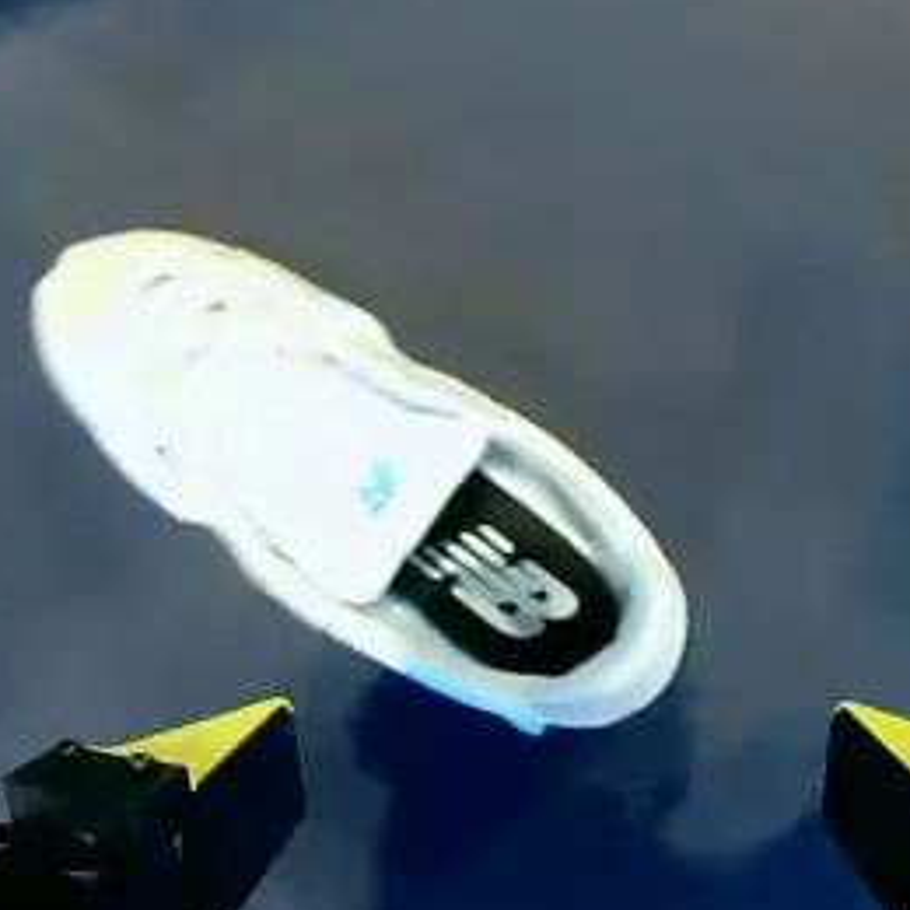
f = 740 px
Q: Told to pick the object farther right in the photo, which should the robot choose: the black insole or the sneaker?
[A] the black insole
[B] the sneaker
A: A
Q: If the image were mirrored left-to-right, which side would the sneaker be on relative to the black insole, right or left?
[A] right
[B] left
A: A
